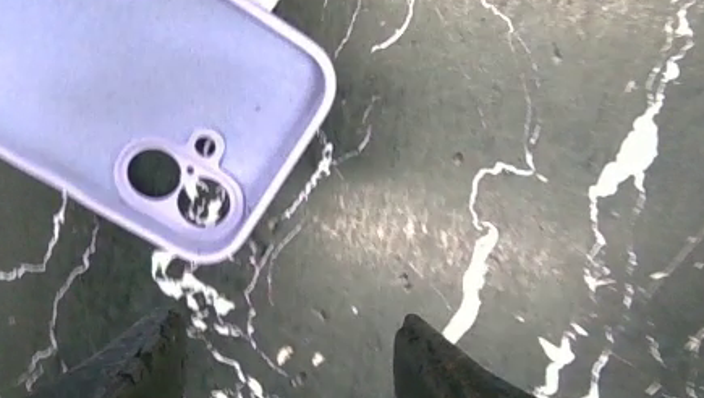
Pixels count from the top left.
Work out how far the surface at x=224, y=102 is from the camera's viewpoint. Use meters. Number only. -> 0.20
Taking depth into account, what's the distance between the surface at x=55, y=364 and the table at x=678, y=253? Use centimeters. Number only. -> 21
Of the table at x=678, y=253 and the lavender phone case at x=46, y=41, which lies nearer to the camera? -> lavender phone case
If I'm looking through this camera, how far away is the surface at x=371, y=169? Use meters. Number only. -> 0.22
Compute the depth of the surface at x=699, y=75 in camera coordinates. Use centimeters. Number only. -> 22
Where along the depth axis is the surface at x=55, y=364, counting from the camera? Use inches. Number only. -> 9
